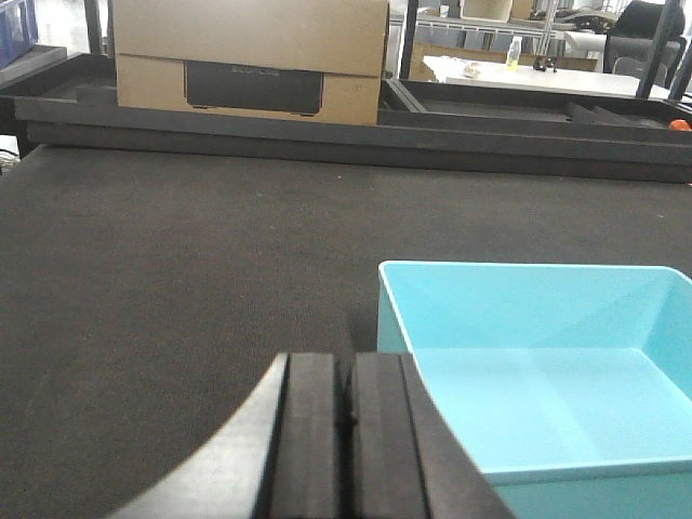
How much distance separates the camera from the cardboard box at pixel (250,60) in inches? Number only.
Answer:
36.4
How much distance separates the camera from point (511,291) in inches? Number only.
Answer:
21.2
How much distance separates the camera from point (614,364) in inches? Number only.
Answer:
22.0
How much distance separates the camera from point (657,468) in inches? Number only.
Answer:
12.9
How much distance separates the camera from point (479,145) in inches? Number only.
Answer:
39.9
